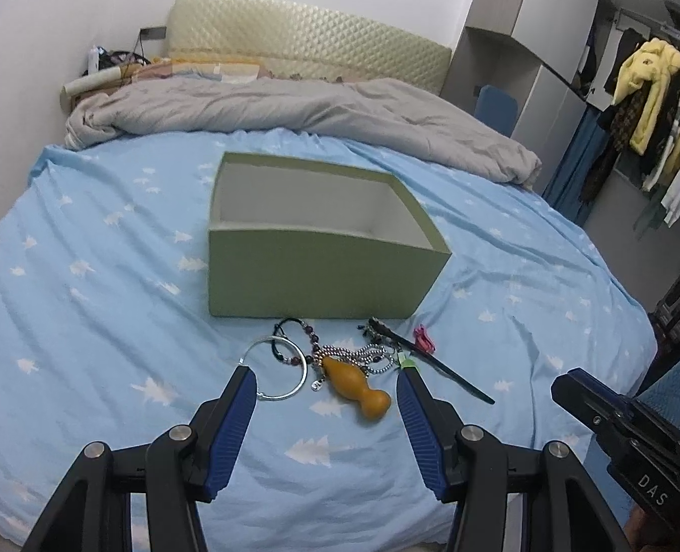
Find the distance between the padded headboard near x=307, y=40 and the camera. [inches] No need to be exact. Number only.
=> 56
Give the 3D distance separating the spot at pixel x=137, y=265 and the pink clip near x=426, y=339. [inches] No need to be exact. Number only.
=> 14
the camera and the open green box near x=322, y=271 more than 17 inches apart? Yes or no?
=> no
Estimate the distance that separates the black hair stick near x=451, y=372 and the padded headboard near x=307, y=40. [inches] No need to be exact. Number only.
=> 74
